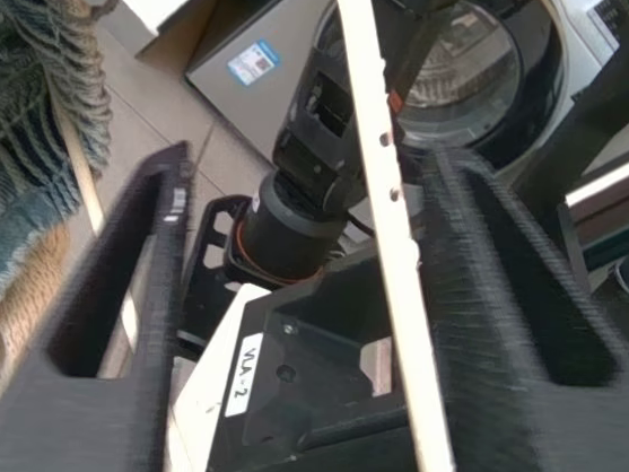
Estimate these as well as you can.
**Question:** Find the distance between the spot at [259, 90] and the camera. [m]
**Answer:** Approximately 1.56 m.

**Question:** How far does the spot at [219, 121] lie from the point of view of this shot? [m]
**Answer:** Approximately 1.66 m.

**Question:** From the camera, how far is the spot at [227, 38]? [m]
**Answer:** Approximately 1.50 m.

